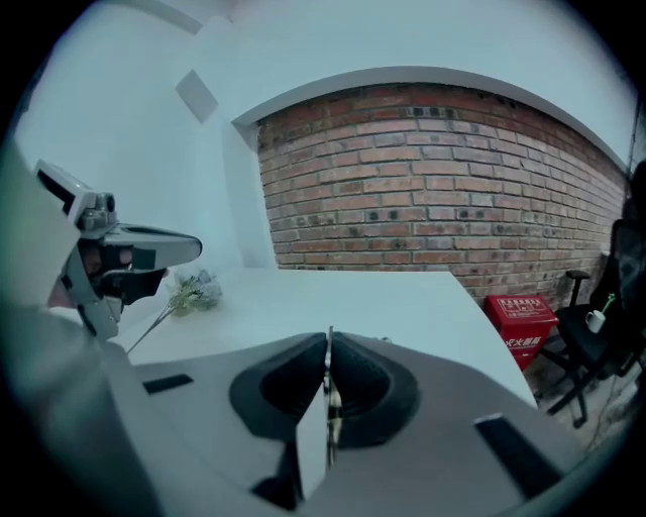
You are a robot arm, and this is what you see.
[request] Checking: how far is the flower sprig from my camera right now? Reply in plain English.
[reply] The flower sprig sits about 11.6 in away.
[request] How far off is the spot at pixel (x=369, y=274) from whoever took this picture? Reply in plain English.
[reply] Estimated at 16.6 in.
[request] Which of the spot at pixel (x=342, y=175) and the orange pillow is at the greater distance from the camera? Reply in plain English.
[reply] I can't see the orange pillow here.
